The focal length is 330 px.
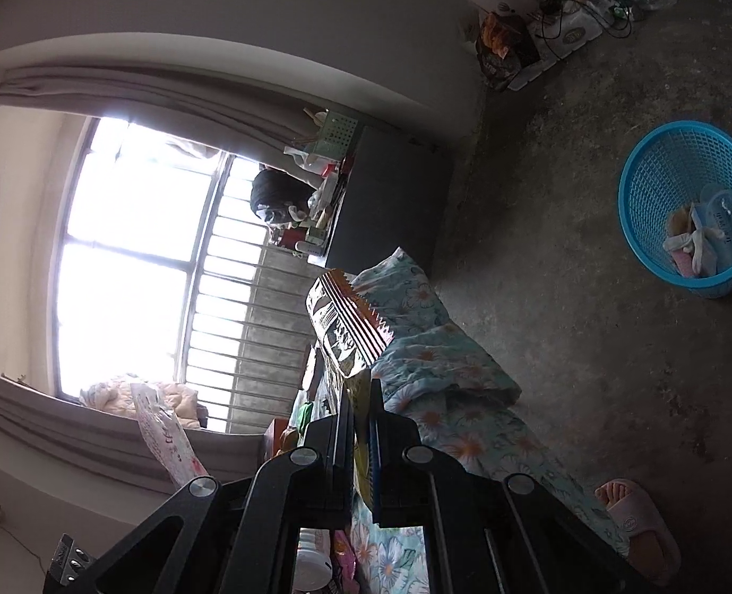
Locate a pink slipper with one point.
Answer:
(636, 525)

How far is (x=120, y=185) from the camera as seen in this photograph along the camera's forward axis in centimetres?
199.3

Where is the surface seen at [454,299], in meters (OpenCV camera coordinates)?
(0.301, 0.008, 1.092)

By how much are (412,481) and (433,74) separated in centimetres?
132.6

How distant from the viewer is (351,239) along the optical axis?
1.15 m

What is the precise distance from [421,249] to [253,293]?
1.58 metres

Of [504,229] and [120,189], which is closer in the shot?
[504,229]

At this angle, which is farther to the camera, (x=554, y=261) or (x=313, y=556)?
(x=554, y=261)

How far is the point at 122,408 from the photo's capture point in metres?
1.68

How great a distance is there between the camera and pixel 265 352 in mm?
2511

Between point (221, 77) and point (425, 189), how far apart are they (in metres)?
1.00

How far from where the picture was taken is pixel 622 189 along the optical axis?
0.36 m

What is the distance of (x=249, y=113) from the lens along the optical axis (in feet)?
3.85

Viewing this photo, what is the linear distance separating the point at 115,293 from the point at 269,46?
7.588 ft

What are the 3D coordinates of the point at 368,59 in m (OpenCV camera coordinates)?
(0.016, -0.848, 0.941)

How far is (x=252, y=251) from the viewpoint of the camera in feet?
7.66

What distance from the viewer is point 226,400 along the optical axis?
2.47 metres

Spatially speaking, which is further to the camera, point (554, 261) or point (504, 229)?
point (504, 229)
